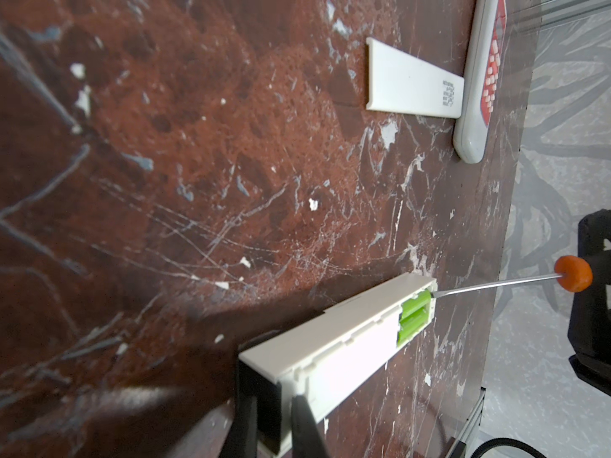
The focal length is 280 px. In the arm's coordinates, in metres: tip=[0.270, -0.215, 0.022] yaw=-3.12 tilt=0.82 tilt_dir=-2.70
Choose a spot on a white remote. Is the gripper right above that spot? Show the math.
White remote: at (345, 345)
Where the gripper would land: (272, 415)
Error right in the picture ≈ 0.033 m
Error up in the picture ≈ 0.014 m
Picture right, in the arm's axes = (cos(yaw), sin(yaw)) = (cos(-3.12), sin(-3.12)) = (-1.000, -0.022)
Picture up, in the arm's axes = (-sin(yaw), cos(yaw)) = (0.022, -1.000)
Move = error right · picture right + error up · picture up = 0.033 · (-1.000, -0.022) + 0.014 · (0.022, -1.000) = (-0.033, -0.015) m
New position = tip + move = (0.270, -0.215) + (-0.033, -0.015) = (0.237, -0.230) m
Length of the move = √((-0.033)² + (-0.015)²) = 0.036 m
Lined up (within 0.02 m)? 0.036 ≥ 0.02, so no
